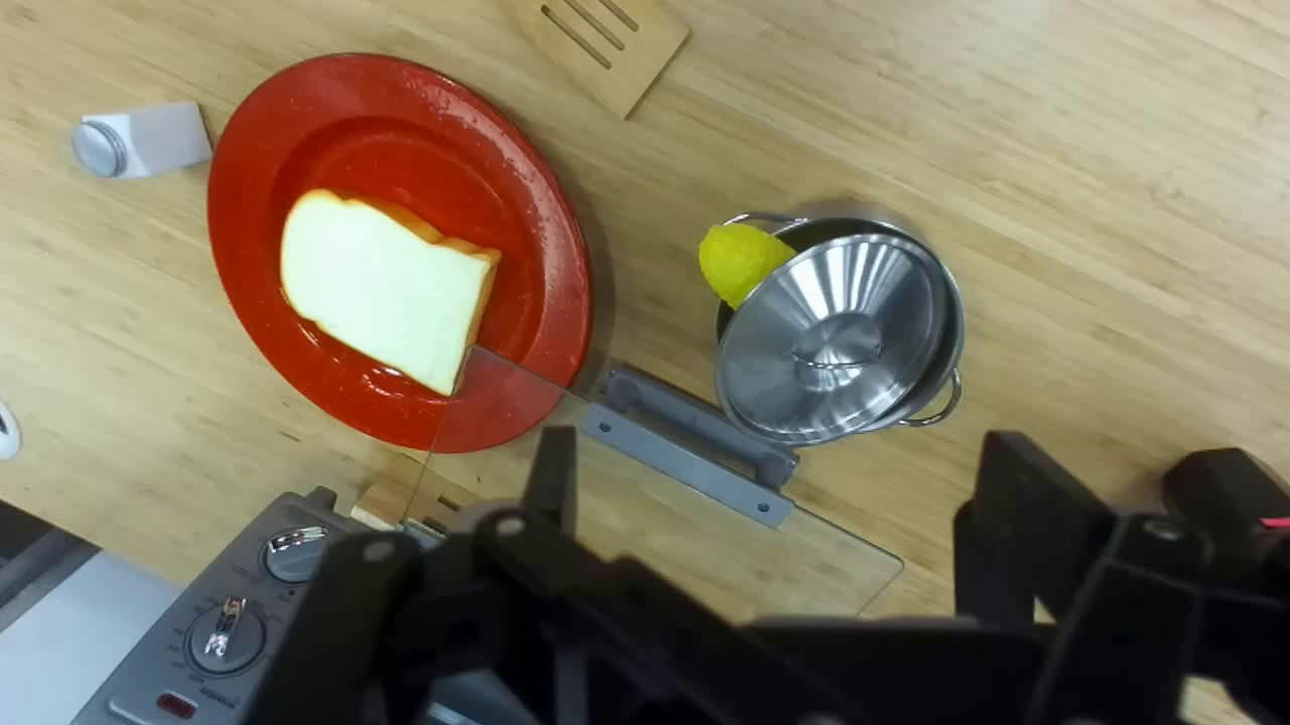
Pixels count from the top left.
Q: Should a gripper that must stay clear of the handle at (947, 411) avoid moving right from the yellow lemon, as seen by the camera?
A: Yes.
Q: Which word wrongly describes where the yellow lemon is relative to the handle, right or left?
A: Right.
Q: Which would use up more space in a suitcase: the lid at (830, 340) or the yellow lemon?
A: The lid.
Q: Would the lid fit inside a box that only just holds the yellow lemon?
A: No.
